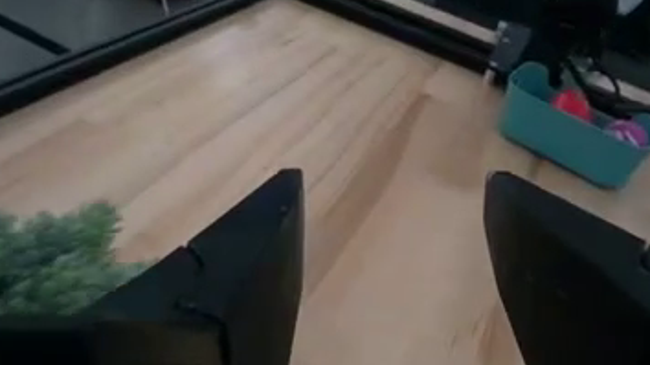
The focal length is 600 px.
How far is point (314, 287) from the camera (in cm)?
38.7
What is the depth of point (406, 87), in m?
0.682
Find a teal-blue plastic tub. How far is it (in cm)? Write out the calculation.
Location: (566, 140)
Endpoints: (505, 96), (643, 159)
Apparent size = sqrt((643 - 505)^2 + (159 - 96)^2) = 152 px
Physical size: about 14.2 cm
Depth = focal length * physical size / apparent size = 600 * 14.2 / 152 = 56.1 cm
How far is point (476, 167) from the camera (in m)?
0.567
